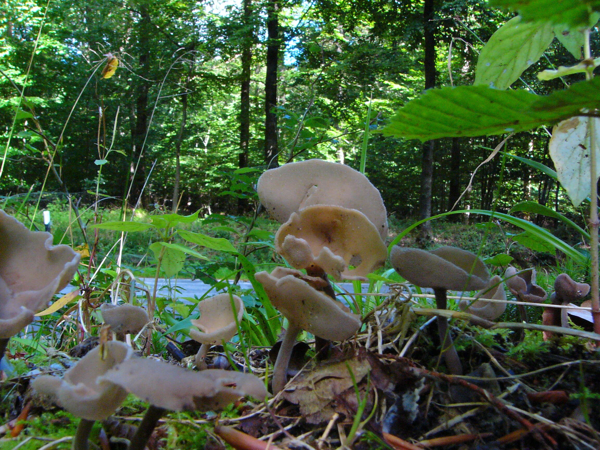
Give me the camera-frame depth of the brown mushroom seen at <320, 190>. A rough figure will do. approximately 16 centimeters
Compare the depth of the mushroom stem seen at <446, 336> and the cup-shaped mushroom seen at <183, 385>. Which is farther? the mushroom stem
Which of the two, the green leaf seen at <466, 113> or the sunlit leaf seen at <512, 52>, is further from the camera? the sunlit leaf
